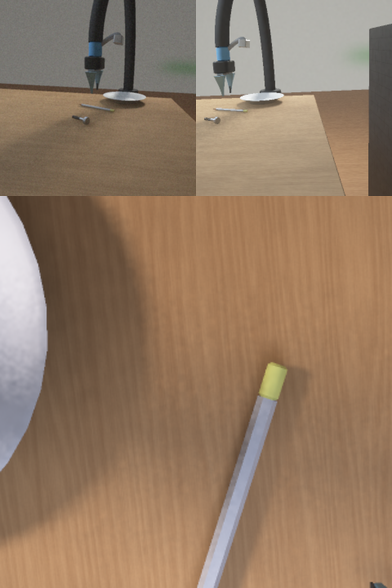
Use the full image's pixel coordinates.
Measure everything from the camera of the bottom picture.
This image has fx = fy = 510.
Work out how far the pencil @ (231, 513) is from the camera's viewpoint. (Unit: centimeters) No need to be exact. 19 cm or so.
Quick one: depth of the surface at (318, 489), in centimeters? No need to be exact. About 20 cm.
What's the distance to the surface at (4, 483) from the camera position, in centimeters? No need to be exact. I'd say 20 cm.
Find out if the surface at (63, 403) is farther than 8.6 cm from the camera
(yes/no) yes
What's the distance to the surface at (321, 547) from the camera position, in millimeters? Estimated at 199 mm.
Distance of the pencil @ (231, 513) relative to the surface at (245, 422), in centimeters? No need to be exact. Approximately 4 cm.
